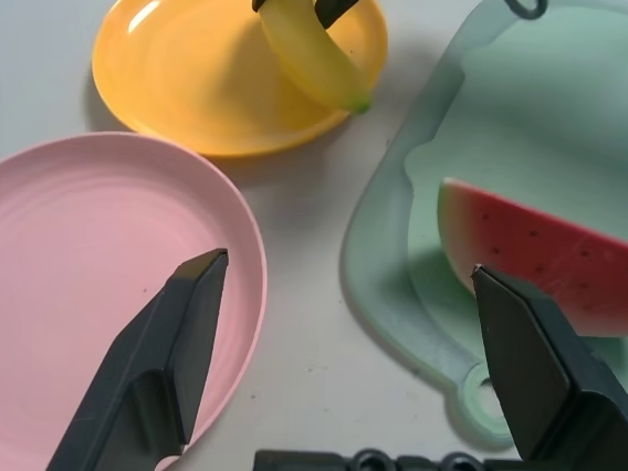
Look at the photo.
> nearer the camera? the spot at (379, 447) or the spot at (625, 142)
The spot at (379, 447)
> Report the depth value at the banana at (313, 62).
Approximately 26 centimetres
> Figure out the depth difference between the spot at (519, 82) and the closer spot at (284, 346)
Approximately 7 centimetres
